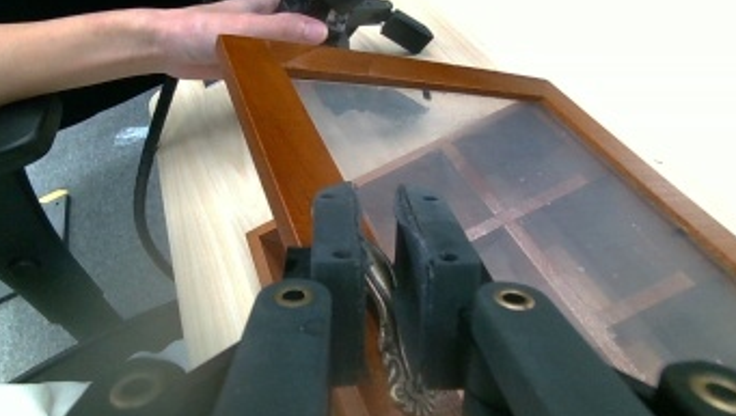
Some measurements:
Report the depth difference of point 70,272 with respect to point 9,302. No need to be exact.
-0.81 metres

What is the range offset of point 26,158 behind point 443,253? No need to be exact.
0.24 metres

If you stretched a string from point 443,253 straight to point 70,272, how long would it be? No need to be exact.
0.49 metres

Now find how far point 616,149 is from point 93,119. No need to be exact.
1.87 metres

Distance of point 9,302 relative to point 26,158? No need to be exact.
1.26 metres

